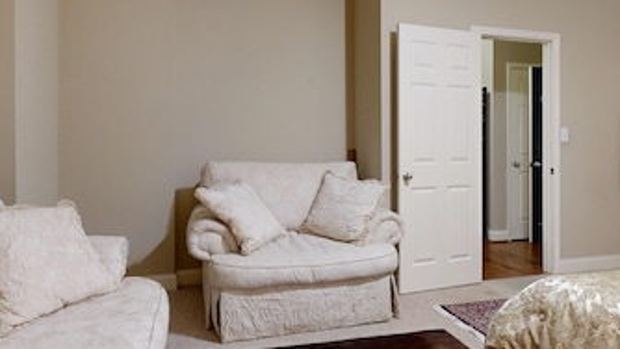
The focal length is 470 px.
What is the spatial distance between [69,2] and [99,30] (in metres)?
0.25

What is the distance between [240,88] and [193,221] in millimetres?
1392

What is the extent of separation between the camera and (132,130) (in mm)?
3382

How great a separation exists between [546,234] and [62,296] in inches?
148

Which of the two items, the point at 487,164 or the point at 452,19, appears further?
the point at 487,164

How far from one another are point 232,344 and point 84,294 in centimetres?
100

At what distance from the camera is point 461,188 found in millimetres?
3608

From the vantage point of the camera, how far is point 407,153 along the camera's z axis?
342 centimetres

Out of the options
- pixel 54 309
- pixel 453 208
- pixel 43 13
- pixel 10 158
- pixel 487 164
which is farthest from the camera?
pixel 487 164

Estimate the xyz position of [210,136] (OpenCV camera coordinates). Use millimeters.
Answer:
(-787, -295, 3721)

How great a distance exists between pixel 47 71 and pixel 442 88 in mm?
2710

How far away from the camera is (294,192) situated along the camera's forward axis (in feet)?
11.0

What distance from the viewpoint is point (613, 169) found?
414cm

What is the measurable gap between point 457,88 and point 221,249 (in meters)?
2.15

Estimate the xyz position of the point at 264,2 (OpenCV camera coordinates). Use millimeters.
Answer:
(-367, -1377, 3815)

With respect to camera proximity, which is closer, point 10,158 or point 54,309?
point 54,309

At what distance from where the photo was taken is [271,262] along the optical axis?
256 cm

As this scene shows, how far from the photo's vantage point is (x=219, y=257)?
8.51ft

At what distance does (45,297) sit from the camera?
1638 millimetres

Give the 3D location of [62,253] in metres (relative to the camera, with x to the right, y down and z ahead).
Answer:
(-0.93, 0.30, 1.76)

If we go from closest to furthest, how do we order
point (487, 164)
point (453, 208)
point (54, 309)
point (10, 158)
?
point (54, 309) < point (10, 158) < point (453, 208) < point (487, 164)

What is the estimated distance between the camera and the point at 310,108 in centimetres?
393

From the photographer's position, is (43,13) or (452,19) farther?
(452,19)
